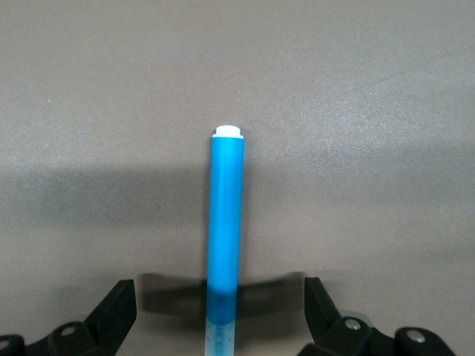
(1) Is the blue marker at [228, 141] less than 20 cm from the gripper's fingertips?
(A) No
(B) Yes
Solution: (B)
